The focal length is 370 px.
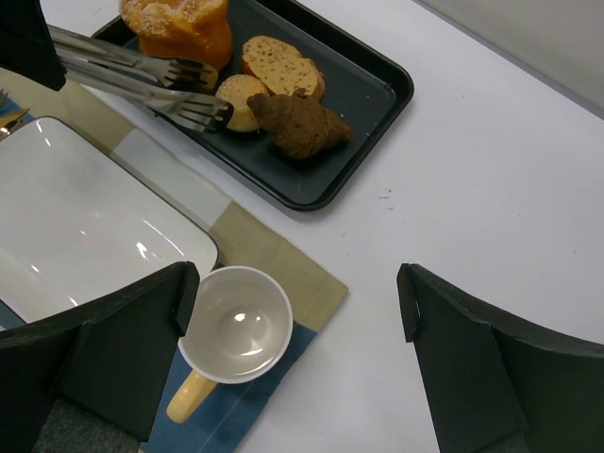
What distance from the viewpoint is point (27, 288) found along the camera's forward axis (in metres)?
0.325

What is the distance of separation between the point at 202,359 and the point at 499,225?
1.132 feet

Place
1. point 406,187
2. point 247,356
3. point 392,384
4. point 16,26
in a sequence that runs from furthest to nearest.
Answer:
1. point 406,187
2. point 392,384
3. point 247,356
4. point 16,26

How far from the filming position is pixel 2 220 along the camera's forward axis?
1.136ft

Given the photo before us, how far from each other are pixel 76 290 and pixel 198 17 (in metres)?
0.296

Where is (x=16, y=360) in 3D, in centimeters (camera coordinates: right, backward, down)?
(-5.2, -6.5, 2.4)

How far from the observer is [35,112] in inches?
15.85

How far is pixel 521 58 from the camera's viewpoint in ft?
1.749

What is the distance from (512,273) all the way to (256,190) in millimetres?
294

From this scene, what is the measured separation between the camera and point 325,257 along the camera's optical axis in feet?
1.261

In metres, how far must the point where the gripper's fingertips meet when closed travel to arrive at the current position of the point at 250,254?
0.227

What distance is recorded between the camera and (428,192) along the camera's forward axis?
425mm

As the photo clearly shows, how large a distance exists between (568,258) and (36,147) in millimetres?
584

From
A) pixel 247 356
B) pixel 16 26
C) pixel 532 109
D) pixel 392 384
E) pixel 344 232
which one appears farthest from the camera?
pixel 532 109

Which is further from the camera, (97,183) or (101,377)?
(97,183)

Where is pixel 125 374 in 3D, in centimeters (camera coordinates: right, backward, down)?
(-5.1, -10.0, 4.1)

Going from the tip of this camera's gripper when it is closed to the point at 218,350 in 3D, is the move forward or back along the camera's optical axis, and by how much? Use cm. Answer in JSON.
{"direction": "forward", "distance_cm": 16.6}

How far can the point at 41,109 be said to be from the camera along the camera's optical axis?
1.323 feet

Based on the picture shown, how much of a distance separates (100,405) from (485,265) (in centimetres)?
39.4

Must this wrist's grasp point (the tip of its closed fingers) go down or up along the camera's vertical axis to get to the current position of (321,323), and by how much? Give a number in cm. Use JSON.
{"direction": "down", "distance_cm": 7.6}

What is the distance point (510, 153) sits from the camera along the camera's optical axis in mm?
457

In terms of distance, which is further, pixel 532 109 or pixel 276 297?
pixel 532 109

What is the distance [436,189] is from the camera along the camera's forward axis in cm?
42.7

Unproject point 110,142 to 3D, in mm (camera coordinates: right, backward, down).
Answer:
(-214, -395, -88)

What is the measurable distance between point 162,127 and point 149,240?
0.458 feet

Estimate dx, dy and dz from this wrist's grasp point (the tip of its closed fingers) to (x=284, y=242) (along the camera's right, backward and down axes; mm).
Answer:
(-20, -226, -1)

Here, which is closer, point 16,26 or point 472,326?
point 472,326
